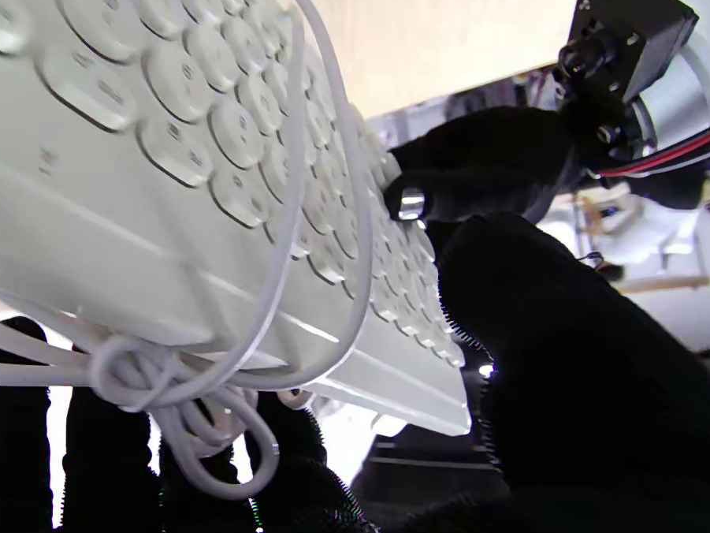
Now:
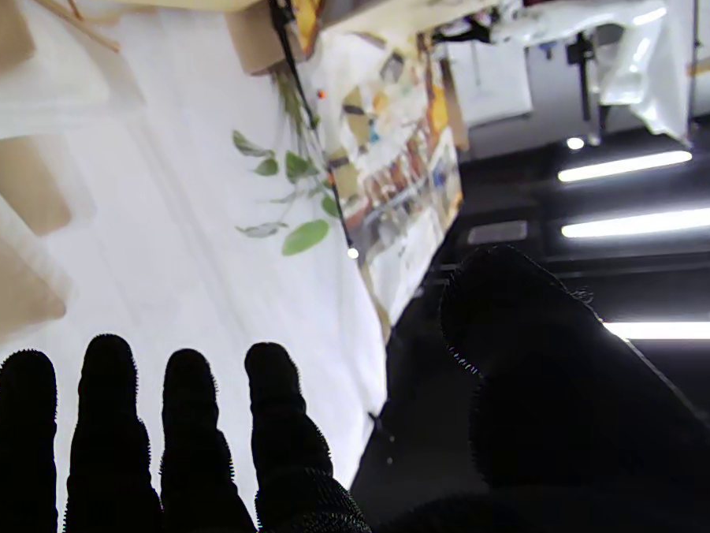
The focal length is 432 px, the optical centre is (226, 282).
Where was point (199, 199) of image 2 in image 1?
hidden
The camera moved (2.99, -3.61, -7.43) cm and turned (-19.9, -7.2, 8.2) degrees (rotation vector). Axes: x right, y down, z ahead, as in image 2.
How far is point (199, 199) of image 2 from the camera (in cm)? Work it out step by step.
Same point in image 1: hidden, so can't triangulate
Estimated depth ~ 76.4 cm
